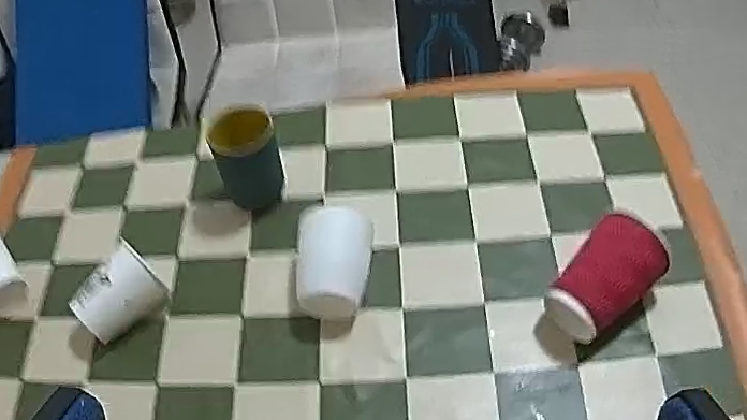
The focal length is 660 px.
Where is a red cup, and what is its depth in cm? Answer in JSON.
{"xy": [606, 275], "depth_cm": 55.5}
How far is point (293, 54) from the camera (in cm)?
136.4
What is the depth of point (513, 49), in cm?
186.0
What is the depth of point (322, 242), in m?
0.603
